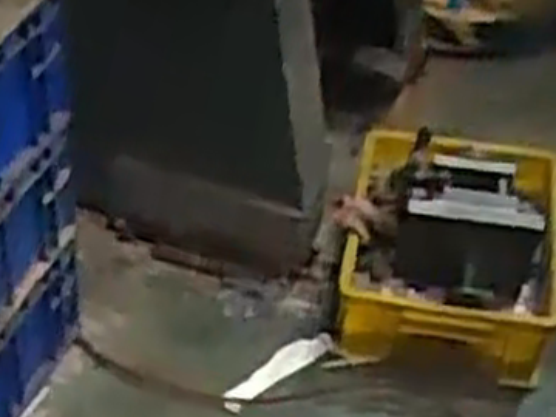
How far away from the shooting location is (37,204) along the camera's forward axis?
133.4 cm

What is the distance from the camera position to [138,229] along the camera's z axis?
1.643 metres

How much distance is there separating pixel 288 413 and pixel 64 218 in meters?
0.361

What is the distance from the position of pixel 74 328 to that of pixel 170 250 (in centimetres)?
20.9

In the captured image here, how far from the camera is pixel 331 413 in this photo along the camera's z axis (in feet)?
4.827

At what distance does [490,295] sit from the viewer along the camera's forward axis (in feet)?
4.917

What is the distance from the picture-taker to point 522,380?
1511 mm

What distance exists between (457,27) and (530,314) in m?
0.653

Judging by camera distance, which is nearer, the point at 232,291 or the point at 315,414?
the point at 315,414

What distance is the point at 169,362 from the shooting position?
60.43 inches

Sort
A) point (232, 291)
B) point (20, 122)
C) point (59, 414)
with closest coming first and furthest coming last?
point (20, 122) → point (59, 414) → point (232, 291)

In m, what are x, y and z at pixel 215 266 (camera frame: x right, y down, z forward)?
(-0.086, 0.080, 1.652)

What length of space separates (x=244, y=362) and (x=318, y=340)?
0.104 metres

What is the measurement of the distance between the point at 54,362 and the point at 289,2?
556mm

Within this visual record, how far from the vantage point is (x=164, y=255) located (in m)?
1.653

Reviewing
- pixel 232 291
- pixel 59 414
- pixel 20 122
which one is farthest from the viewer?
pixel 232 291

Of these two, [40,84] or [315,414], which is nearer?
[40,84]

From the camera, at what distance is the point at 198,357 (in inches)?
61.14

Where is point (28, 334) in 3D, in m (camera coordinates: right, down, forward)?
(-0.296, 0.150, 1.396)

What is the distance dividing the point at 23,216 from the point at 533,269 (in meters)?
0.624

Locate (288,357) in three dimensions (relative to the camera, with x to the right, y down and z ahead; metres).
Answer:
(0.012, 0.190, 1.528)

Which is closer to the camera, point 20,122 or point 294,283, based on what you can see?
point 20,122

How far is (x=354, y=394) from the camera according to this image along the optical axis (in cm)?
146.8
